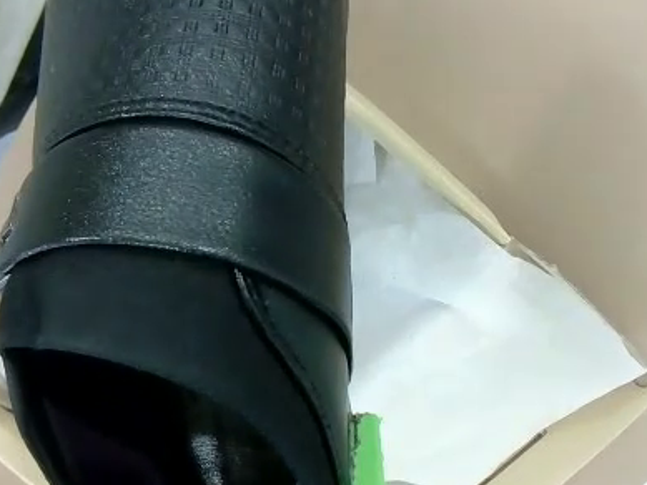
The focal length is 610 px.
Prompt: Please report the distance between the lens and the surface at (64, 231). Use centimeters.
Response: Approximately 8.7 cm

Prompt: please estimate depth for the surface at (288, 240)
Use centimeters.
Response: Approximately 9.7 cm

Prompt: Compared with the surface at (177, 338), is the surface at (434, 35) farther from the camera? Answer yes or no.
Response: Yes

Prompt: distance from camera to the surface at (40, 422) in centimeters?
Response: Approximately 9.8 cm

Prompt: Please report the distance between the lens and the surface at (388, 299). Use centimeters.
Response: Approximately 29.9 cm

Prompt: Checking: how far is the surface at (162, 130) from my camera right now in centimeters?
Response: Approximately 9.6 cm

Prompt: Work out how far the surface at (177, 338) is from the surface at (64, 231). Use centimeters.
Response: Approximately 2.5 cm

